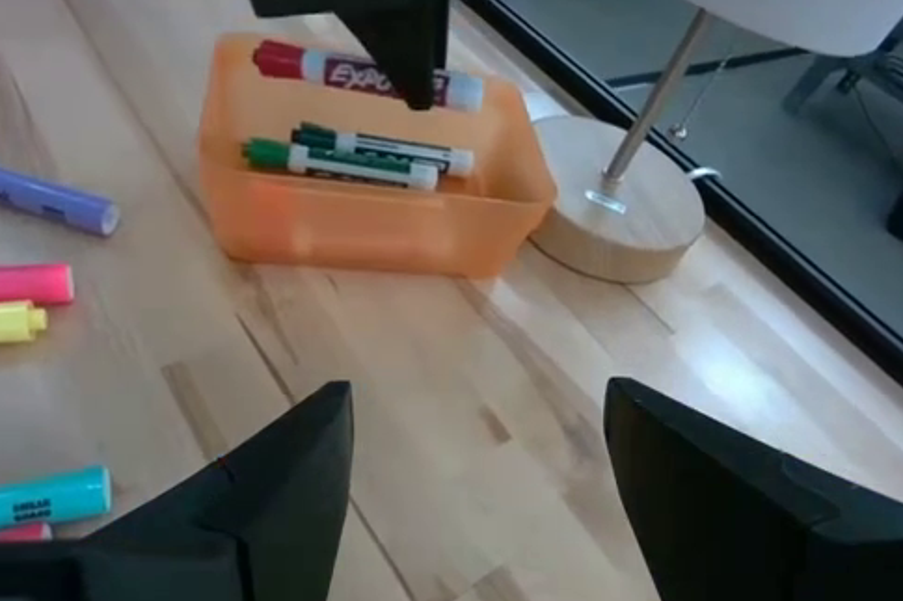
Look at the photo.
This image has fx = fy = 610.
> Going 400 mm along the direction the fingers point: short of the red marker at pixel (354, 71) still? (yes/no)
No
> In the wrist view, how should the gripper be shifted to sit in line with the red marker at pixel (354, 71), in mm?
Left 51 mm, up 61 mm
